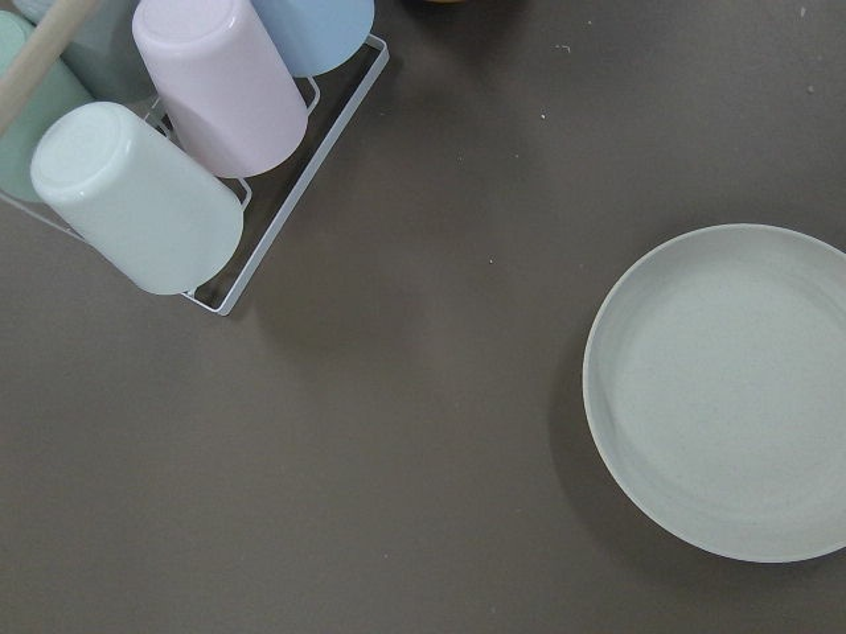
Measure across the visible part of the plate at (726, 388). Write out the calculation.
Actual size: about 19.7 cm
Opposite edges: (714, 226), (714, 554)
Apparent size = 554 - 226 = 328 px
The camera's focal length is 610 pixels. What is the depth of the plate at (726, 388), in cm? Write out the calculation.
Distance from the camera = focal length * actual size / apparent size = 610 * 19.7 / 328 = 36.6 cm
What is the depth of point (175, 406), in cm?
42.0
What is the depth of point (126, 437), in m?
0.420
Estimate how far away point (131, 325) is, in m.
0.434
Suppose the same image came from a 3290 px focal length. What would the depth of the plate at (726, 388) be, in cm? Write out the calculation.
Distance from the camera = focal length * actual size / apparent size = 3290 * 19.7 / 328 = 197.6 cm
